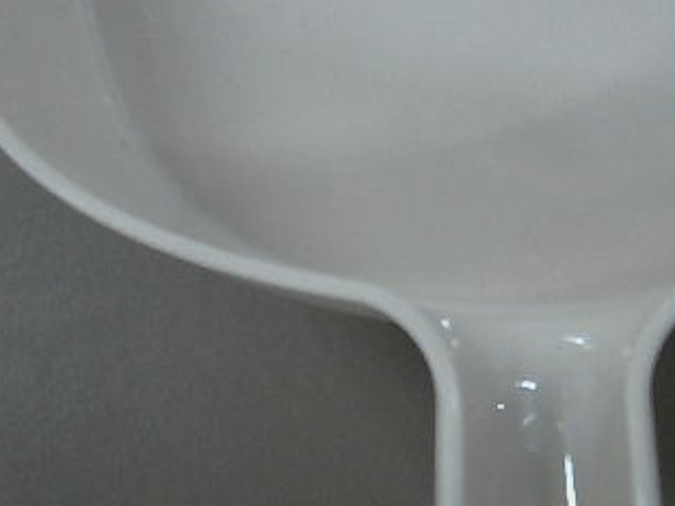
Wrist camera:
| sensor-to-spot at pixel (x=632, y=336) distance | 14.0 cm |
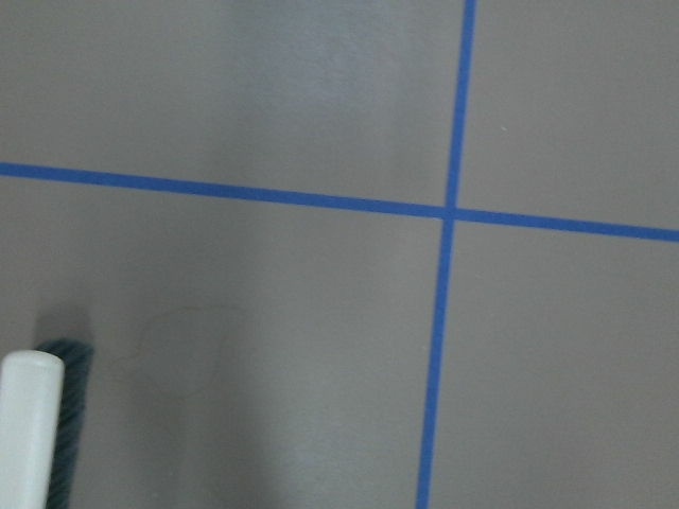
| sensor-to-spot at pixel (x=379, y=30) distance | 39.0 cm |
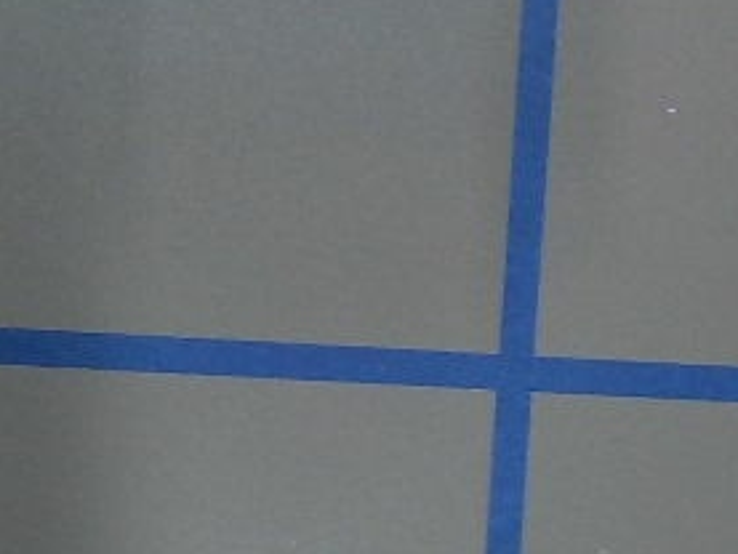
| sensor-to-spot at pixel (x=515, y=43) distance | 33.9 cm |
